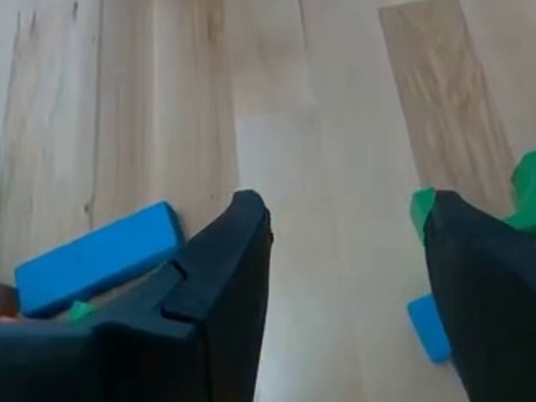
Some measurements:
Let's figure out how wide the blue block seen at (118, 251) is. Roughly is fine.
3cm
How long is the blue block seen at (118, 251)? Roughly is fine.
8cm
How far does the camera sit from the blue block seen at (118, 251)? Roughly is fine.
24cm
